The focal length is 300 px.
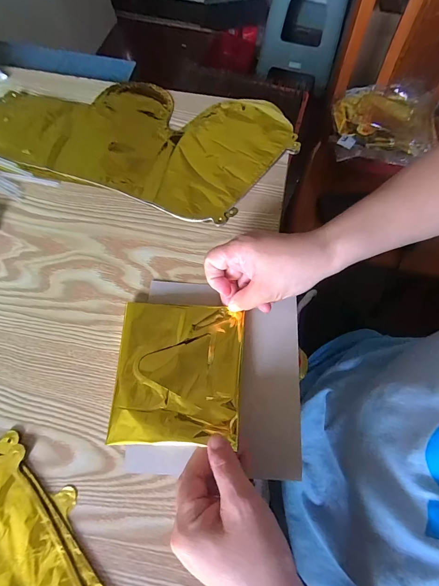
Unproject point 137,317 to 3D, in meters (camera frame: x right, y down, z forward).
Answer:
(-0.087, 0.028, 0.312)

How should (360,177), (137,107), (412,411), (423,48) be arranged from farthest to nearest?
(360,177)
(423,48)
(137,107)
(412,411)

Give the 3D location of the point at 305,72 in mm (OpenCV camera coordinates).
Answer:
(450, -1147, 1621)

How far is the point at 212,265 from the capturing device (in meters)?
0.288

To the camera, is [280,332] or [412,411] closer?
[412,411]

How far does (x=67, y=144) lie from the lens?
16.27 inches

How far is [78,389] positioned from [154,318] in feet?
0.339

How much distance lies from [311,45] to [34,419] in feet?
6.296

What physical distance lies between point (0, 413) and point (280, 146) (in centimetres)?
45.4

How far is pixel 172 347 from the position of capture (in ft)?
0.968

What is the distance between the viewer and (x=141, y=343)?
0.981ft

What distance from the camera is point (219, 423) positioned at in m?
0.254

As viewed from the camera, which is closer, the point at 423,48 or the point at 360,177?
the point at 423,48

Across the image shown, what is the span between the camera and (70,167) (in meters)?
0.404

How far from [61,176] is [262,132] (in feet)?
0.917

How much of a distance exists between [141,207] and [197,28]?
6.519 ft

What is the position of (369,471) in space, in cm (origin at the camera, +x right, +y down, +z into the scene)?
(12.9, 15.5, 24.7)

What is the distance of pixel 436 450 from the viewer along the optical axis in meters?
0.185

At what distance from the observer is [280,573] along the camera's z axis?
0.173 m

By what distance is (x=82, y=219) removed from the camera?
1.237 ft

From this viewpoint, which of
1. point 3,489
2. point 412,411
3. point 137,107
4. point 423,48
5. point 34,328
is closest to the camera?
point 412,411

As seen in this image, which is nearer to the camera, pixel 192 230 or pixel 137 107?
pixel 192 230

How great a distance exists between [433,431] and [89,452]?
28.3cm
